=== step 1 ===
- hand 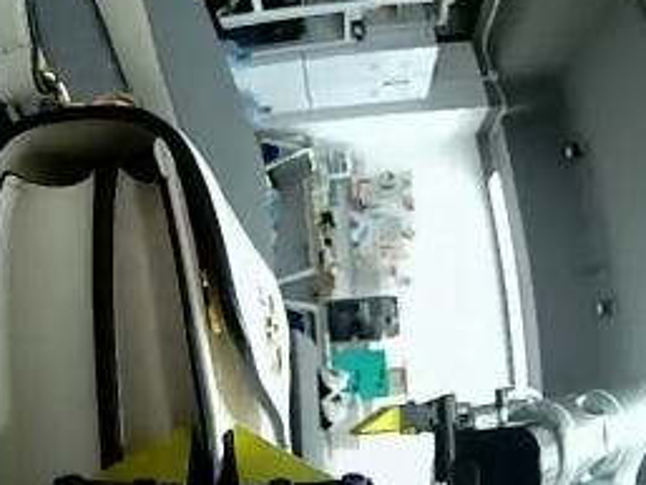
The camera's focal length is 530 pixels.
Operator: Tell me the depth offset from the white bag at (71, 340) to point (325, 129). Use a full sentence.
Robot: How much farther point (325, 129) is than the white bag at (71, 340) from the camera: 5.39m.
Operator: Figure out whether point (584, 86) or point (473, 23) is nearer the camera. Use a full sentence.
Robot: Between point (473, 23) and point (584, 86), the one that comes first in depth is point (584, 86).
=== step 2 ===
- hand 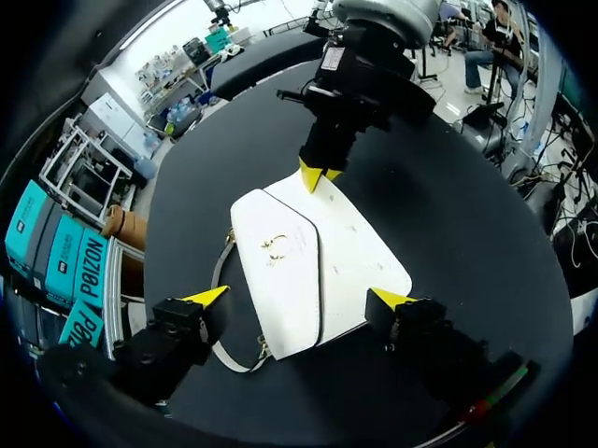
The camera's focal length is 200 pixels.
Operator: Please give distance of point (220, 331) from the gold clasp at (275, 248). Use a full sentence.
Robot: Measured in 3D, the distance from point (220, 331) to the gold clasp at (275, 248) is 0.12m.
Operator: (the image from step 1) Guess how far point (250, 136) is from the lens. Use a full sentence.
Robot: In camera coordinates, point (250, 136) has a depth of 0.66m.
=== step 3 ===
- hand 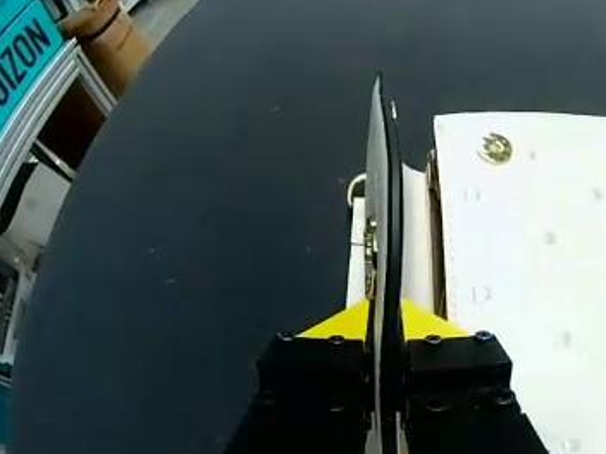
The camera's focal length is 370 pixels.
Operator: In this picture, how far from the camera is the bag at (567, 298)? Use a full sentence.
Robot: The picture puts the bag at (567, 298) at a depth of 0.12m.
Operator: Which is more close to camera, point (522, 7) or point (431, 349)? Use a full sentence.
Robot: Of point (522, 7) and point (431, 349), the camera is closer to point (431, 349).
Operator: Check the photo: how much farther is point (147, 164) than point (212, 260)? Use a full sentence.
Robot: The depth of point (147, 164) exceeds that of point (212, 260) by 0.07m.
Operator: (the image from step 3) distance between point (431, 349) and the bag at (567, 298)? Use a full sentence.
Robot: The 3D distance between point (431, 349) and the bag at (567, 298) comes to 0.08m.
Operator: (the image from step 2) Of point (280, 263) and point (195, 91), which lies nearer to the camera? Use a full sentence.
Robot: Weighing point (280, 263) against point (195, 91) for camera distance, the nearer is point (280, 263).
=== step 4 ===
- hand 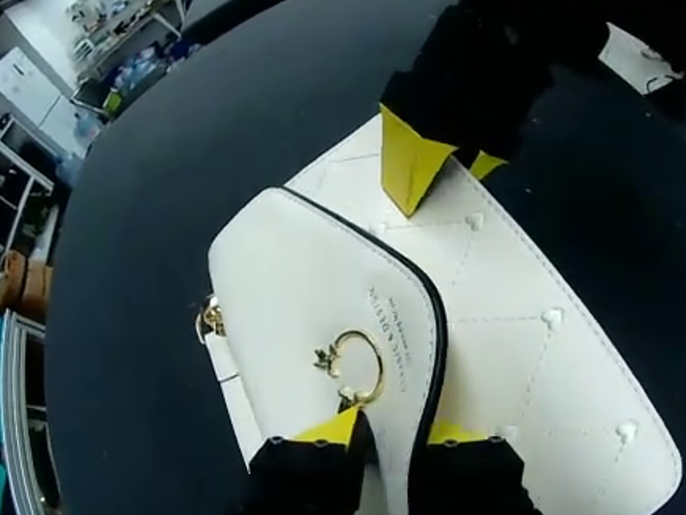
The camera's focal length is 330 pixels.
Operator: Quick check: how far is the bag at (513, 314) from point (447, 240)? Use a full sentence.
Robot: The distance from the bag at (513, 314) to point (447, 240) is 0.04m.
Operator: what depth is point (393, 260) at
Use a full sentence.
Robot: The depth at point (393, 260) is 0.12m.
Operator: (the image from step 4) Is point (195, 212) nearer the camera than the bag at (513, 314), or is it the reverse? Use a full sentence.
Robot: Weighing point (195, 212) against the bag at (513, 314) for camera distance, the nearer is the bag at (513, 314).
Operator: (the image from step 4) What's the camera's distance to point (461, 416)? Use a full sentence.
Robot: The depth at point (461, 416) is 0.10m.
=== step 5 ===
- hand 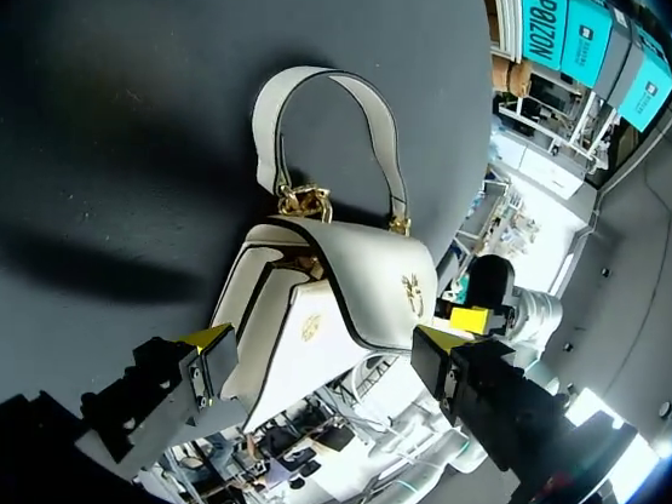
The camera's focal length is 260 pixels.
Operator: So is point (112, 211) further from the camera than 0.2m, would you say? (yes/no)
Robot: No.
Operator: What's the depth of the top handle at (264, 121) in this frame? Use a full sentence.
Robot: The depth of the top handle at (264, 121) is 0.09m.
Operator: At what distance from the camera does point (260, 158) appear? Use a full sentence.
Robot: The distance from the camera to point (260, 158) is 0.10m.
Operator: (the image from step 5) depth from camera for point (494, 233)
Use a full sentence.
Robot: Seen from the camera, point (494, 233) lies at a depth of 4.64m.
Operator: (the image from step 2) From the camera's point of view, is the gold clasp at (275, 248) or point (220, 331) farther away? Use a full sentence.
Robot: Of point (220, 331) and the gold clasp at (275, 248), the more remote from the camera is the gold clasp at (275, 248).
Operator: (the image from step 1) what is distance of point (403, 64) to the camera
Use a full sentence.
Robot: From the lens, point (403, 64) is about 4.74m away.
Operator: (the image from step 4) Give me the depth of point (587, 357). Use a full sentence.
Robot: By my estimate, point (587, 357) is 0.08m from the camera.
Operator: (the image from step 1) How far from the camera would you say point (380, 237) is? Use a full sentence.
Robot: Along the camera's viewing axis, point (380, 237) is 5.66m out.
